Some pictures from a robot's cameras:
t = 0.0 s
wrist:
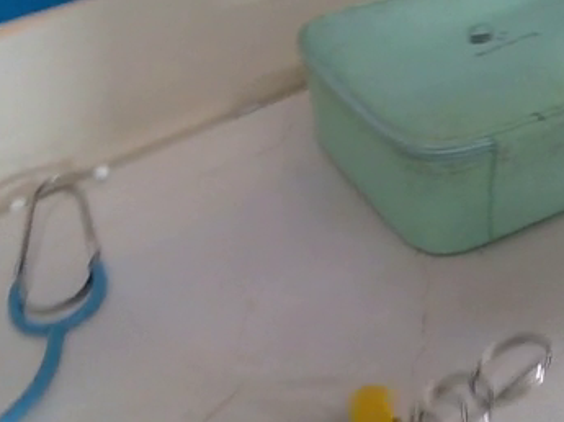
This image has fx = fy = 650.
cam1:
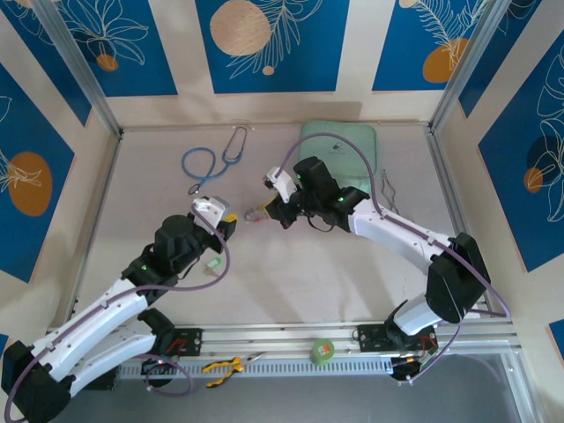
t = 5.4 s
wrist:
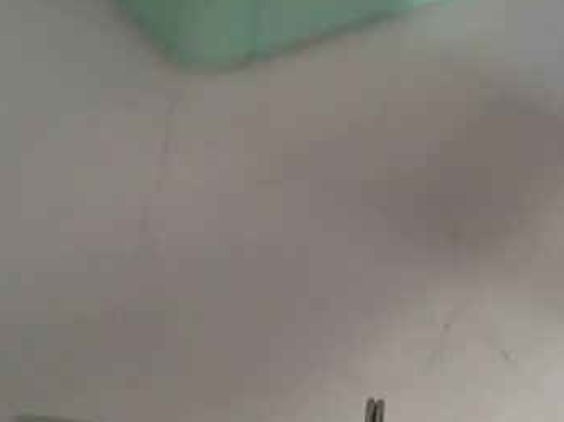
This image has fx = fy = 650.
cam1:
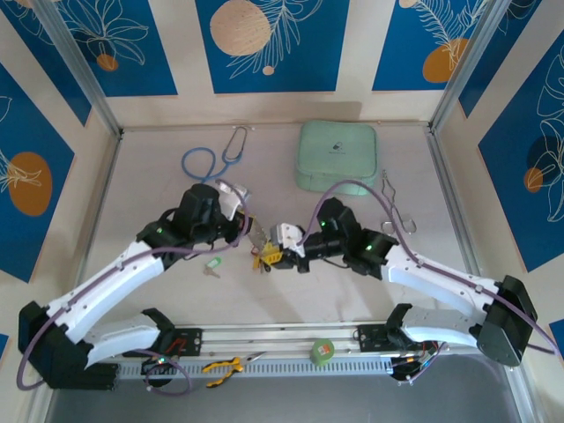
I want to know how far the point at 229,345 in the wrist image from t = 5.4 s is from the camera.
0.308 metres.
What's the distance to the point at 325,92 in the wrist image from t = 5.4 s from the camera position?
0.397 metres.
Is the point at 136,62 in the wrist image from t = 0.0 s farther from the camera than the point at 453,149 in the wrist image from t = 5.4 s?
Yes.
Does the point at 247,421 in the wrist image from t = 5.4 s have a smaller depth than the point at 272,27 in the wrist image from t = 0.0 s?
Yes.
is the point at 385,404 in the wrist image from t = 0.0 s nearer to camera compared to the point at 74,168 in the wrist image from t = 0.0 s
Yes.
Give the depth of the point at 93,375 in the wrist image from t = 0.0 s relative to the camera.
0.406 metres.
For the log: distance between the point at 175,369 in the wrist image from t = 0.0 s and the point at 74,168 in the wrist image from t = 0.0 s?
0.276 metres.
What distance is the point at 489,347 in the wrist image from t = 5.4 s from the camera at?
0.323 metres.
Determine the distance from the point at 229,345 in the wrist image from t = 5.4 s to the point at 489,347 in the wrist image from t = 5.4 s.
0.134 metres.
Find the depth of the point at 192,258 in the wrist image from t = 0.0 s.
0.476 metres.
